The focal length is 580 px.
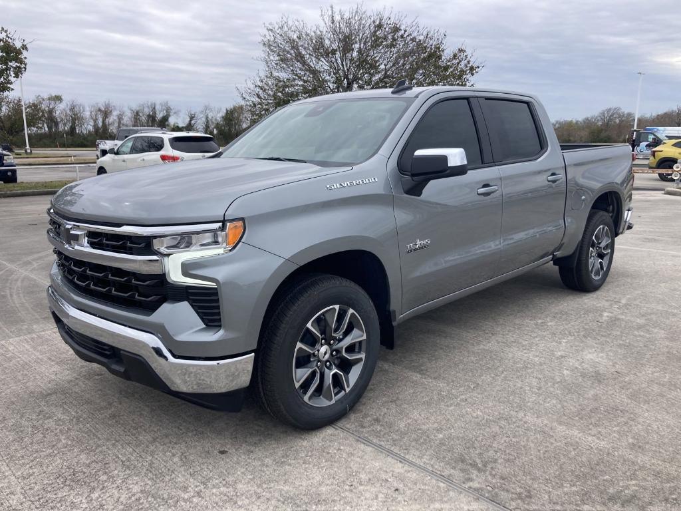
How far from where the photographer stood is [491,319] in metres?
5.04

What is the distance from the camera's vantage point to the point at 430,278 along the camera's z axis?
3744 mm

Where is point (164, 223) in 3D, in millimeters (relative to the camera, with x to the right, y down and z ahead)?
(-804, -147, 2650)

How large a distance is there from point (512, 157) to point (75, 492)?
3.67 meters

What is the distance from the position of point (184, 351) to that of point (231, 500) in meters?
0.69

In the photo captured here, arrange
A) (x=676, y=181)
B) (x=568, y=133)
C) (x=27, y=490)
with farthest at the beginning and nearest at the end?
(x=568, y=133) → (x=676, y=181) → (x=27, y=490)

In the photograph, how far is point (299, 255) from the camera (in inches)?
114

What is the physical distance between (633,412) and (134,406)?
9.62 ft

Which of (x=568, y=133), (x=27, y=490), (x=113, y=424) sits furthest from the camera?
(x=568, y=133)

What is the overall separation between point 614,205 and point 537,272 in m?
1.17

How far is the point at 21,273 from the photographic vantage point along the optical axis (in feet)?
22.0

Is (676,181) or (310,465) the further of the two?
(676,181)

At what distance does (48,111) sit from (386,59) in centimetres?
5195

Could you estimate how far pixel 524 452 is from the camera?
2934 millimetres

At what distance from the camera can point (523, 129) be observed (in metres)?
4.80

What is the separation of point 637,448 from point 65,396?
330 centimetres

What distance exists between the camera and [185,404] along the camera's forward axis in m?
3.54

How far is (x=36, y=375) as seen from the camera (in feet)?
12.8

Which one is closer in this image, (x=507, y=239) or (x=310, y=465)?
(x=310, y=465)

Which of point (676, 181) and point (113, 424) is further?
point (676, 181)

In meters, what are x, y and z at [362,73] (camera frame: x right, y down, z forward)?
(0.85, -7.16, 22.83)

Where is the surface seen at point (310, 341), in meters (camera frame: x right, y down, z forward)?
(-0.16, 0.46, 3.09)

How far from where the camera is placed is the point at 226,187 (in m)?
2.93
